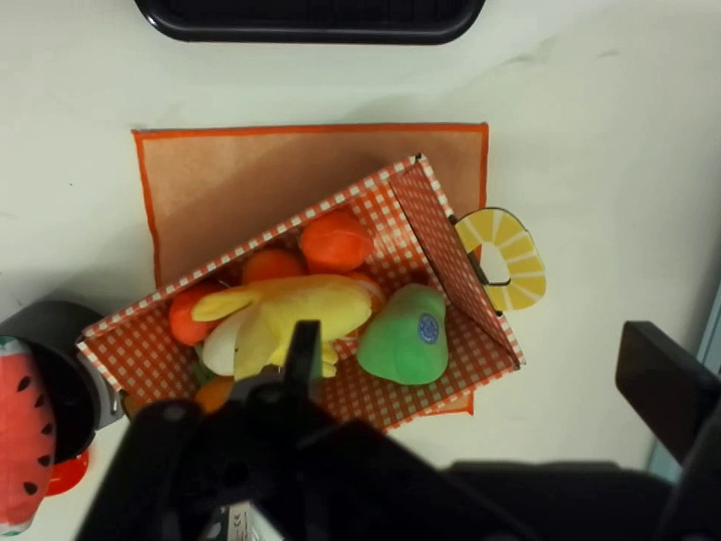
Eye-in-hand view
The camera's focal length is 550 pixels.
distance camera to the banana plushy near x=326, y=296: 15.1 inches
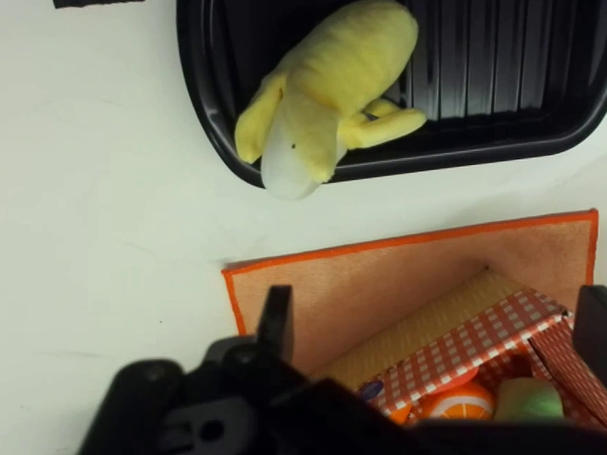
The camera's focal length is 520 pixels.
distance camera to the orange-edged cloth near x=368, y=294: 15.5 inches
